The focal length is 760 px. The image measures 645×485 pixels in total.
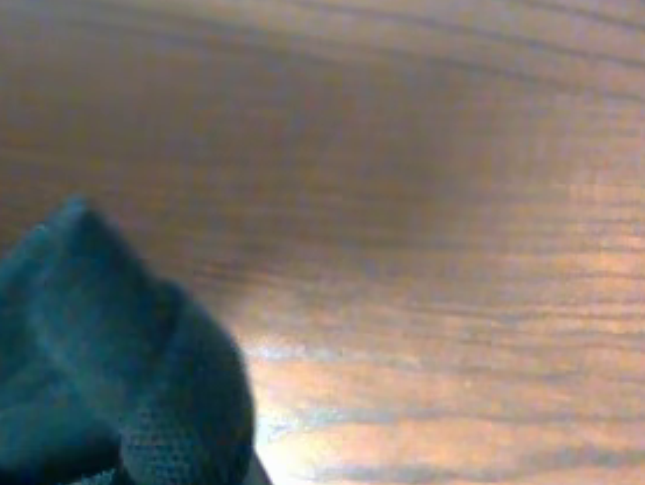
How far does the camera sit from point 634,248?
0.34 metres

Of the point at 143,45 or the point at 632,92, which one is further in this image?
the point at 143,45

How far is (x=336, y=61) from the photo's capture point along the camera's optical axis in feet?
1.17

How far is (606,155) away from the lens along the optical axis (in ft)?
1.12

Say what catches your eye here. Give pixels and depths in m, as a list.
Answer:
- counter (566,162): 0.342 m

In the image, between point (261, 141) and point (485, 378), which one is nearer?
point (485, 378)

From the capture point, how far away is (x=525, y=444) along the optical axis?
328 millimetres

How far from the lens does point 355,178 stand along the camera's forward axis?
349 millimetres

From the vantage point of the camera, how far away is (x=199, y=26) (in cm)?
36.6

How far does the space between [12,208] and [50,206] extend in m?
0.02

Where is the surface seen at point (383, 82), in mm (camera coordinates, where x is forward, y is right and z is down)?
(354, 26, -73)

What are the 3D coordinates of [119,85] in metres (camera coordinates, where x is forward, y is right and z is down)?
(0.366, -0.101, -0.079)

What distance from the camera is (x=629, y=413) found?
32.6cm

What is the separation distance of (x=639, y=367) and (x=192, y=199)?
0.658 feet

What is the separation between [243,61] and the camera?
1.185 ft

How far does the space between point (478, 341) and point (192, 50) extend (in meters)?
0.19

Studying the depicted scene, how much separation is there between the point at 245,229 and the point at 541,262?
0.13 metres
